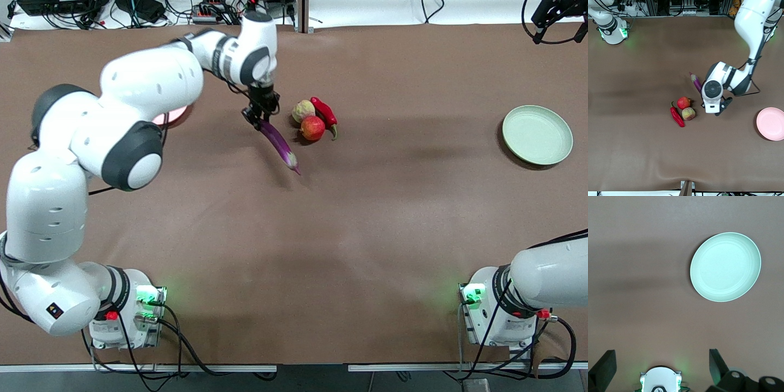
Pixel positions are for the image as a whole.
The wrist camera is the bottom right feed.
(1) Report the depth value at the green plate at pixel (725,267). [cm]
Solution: 51.1 cm.
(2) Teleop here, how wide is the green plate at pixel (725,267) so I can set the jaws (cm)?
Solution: 22.8 cm.
